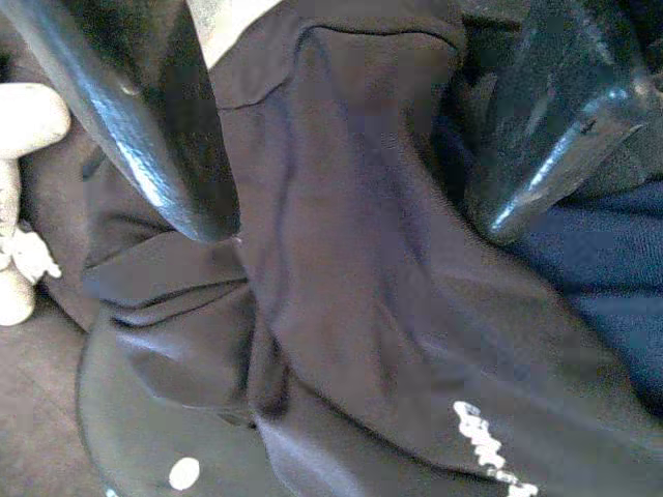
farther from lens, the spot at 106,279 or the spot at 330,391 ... The spot at 106,279
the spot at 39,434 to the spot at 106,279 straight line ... 0.60 meters
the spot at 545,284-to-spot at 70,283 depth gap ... 0.56 meters
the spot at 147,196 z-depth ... 0.08 meters
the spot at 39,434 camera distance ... 0.64 meters
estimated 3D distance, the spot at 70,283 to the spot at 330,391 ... 0.66 meters
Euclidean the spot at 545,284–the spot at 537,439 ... 0.06 meters
